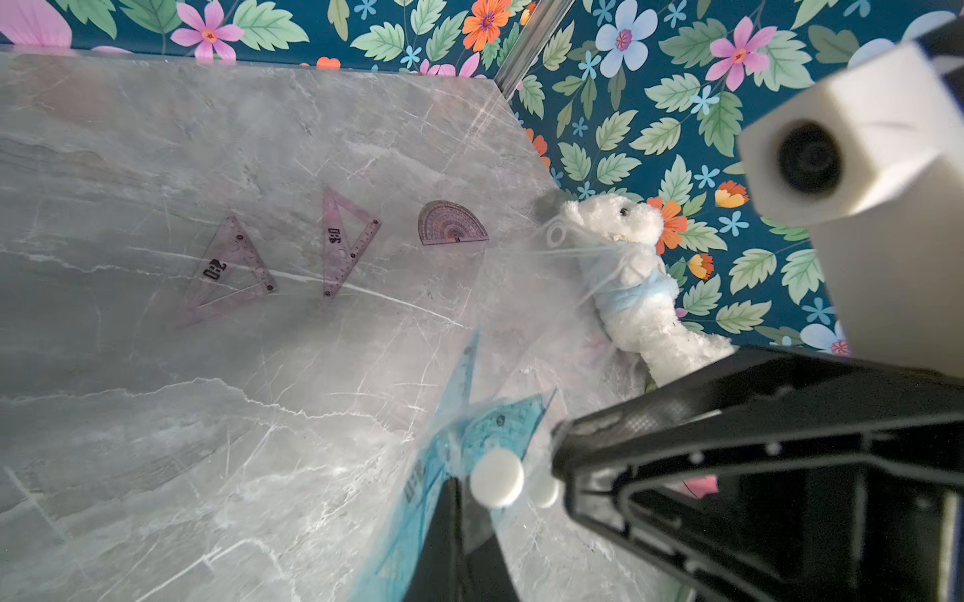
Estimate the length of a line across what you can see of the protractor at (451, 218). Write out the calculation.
Actual span ≈ 5.6 cm
Edges: (450, 201), (454, 243)
Span in pixels = √((454 − 450)² + (243 − 201)²) = 42 px
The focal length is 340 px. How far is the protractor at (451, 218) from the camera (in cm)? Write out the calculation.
Depth = focal length × actual span / span in pixels = 340 × 5.6 / 42 = 45.3 cm
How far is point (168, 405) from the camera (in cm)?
22.8
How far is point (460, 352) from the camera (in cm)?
35.7
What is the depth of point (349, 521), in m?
0.253
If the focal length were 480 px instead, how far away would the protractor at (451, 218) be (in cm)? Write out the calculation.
Depth = focal length × actual span / span in pixels = 480 × 5.6 / 42 = 64.0 cm
